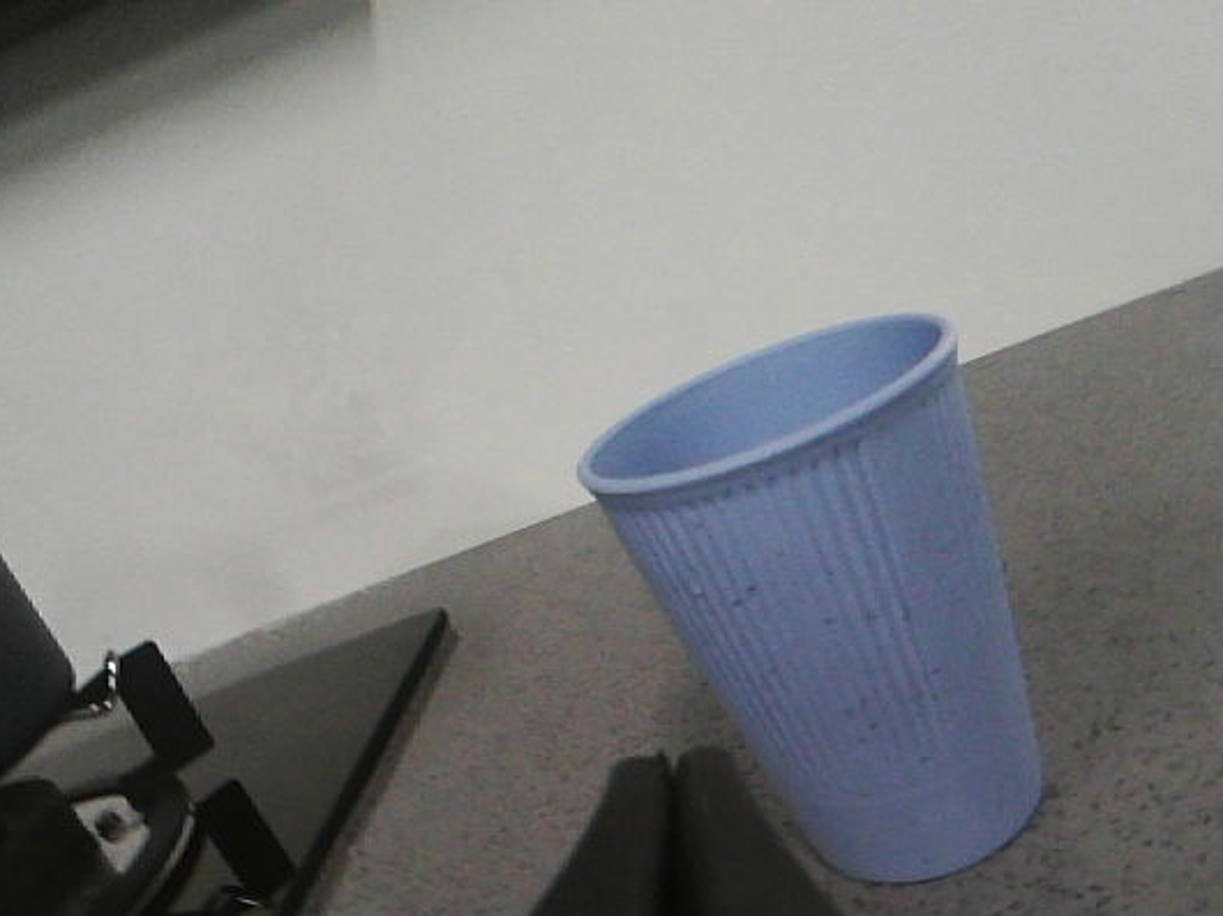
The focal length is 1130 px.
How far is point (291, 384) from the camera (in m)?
0.580
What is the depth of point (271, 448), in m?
0.590
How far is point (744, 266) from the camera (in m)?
0.538
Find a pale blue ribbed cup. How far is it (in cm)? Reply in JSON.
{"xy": [822, 601], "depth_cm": 20.5}
